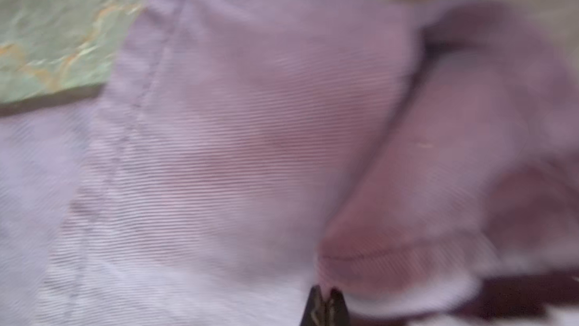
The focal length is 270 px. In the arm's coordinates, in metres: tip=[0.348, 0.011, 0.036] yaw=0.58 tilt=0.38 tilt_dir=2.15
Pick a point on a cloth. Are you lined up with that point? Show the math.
Cloth: pixel (316, 133)
Spot straight below the gripper: (318, 272)
Gap right in the image ≈ -0.002 m
Gap up in the image ≈ 0.056 m
Image right, in the arm's axes = (cos(yaw), sin(yaw)) = (cos(0.58), sin(0.58)) = (0.836, 0.548)
Image up, in the arm's axes = (-sin(yaw), cos(yaw)) = (-0.548, 0.836)
Move = gap right × image right + gap up × image up = -0.002 × (0.836, 0.548) + 0.056 × (-0.548, 0.836) = (-0.032, 0.046) m
Target = tip + move = (0.348, 0.011) + (-0.032, 0.046) = (0.316, 0.057) m
Distance to move = √((-0.032)² + 0.046²) = 0.056 m
Lined up (within 0.02 m)? 0.056 ≥ 0.02, so no
